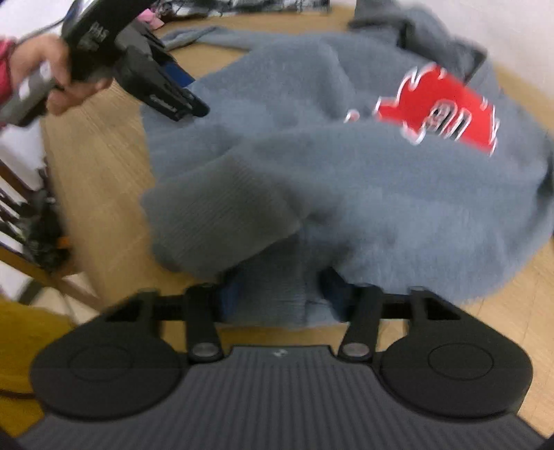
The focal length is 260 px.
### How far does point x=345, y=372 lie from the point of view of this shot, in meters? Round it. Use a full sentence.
From the lens, point x=345, y=372 is about 0.05 m away.

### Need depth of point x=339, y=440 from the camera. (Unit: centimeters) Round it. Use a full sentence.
Along the camera's viewing axis, point x=339, y=440 is 3 cm out.

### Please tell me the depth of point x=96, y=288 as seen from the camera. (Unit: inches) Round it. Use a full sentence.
The depth of point x=96, y=288 is 6 in.

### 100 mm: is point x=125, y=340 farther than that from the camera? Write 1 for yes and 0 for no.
0

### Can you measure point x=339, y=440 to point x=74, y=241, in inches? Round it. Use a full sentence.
The estimated distance from point x=74, y=241 to point x=339, y=440 is 10 in.

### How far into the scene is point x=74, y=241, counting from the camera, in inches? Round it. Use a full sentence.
Point x=74, y=241 is at a depth of 7 in.

